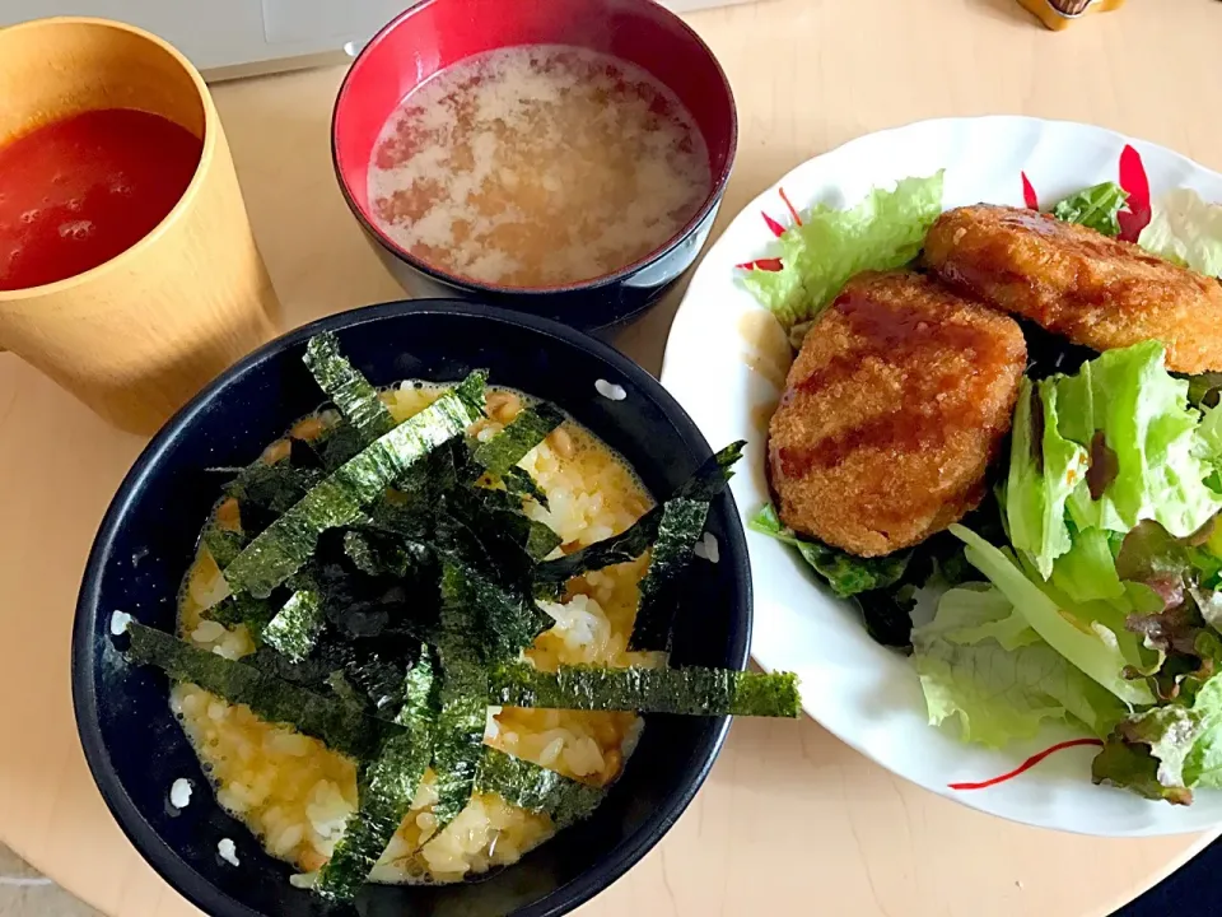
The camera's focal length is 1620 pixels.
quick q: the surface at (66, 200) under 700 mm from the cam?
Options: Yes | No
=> Yes
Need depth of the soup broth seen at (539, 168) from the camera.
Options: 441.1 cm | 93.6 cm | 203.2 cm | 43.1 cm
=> 43.1 cm
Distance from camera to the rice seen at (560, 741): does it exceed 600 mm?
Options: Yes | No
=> No
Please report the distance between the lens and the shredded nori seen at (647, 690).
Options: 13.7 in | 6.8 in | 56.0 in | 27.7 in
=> 13.7 in
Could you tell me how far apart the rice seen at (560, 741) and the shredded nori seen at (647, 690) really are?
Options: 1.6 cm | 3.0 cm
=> 3.0 cm
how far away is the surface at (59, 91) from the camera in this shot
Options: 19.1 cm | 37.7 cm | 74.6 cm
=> 37.7 cm
